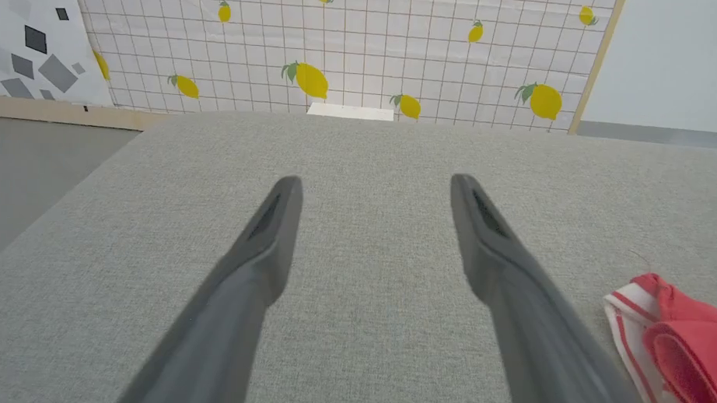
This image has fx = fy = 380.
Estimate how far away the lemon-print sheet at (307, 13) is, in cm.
91.5
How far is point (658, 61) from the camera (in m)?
1.046
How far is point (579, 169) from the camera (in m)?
0.387
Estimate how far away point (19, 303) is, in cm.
24.4
